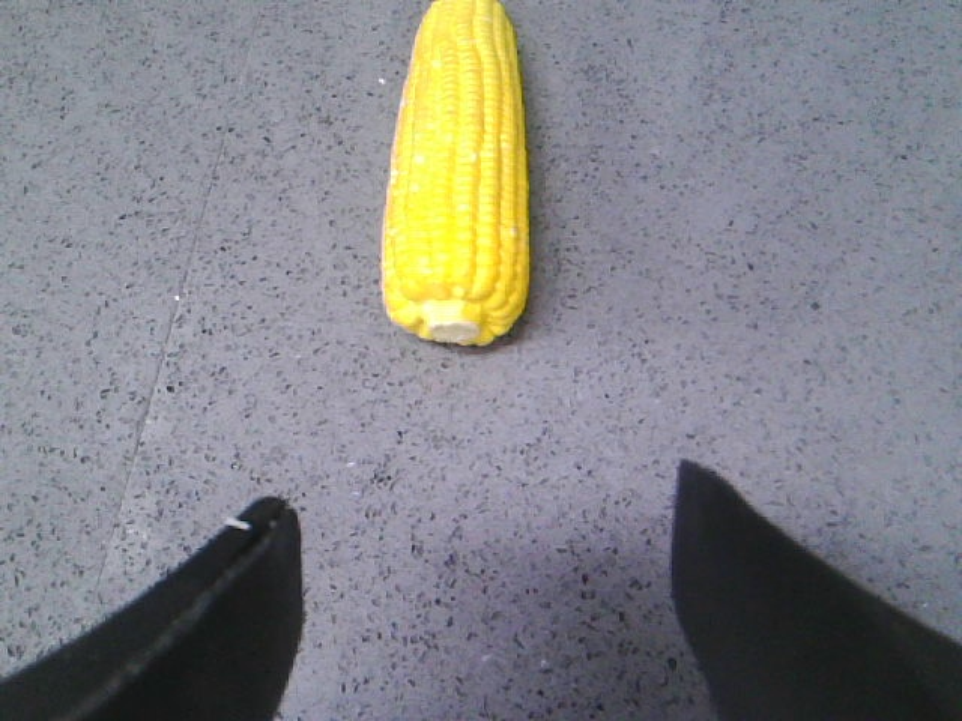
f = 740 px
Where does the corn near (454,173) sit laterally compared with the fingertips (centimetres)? Left by 1.2 centimetres
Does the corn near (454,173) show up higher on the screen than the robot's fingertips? Yes
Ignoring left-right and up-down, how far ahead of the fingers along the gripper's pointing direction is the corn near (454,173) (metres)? 0.157 metres
